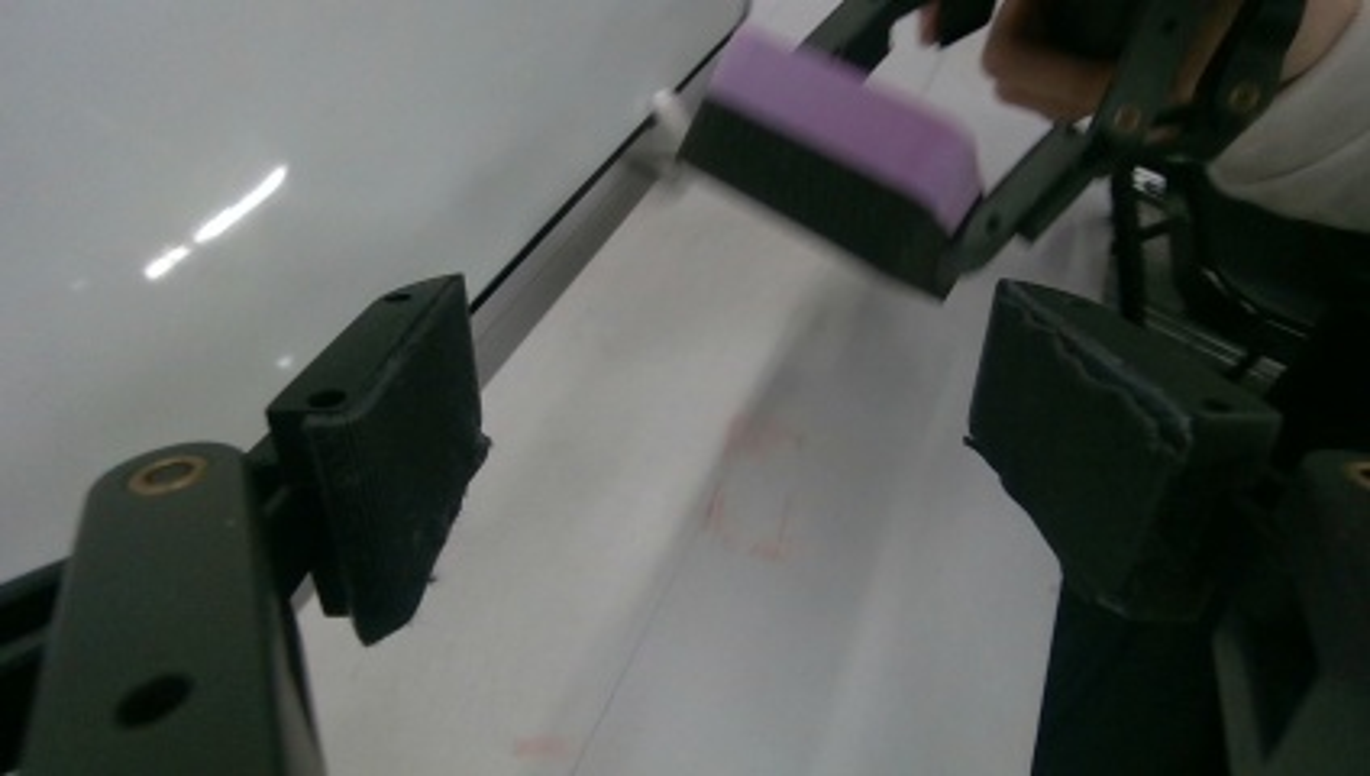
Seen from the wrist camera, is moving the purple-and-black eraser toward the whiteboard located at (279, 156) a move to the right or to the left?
left
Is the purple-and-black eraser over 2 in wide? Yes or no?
no
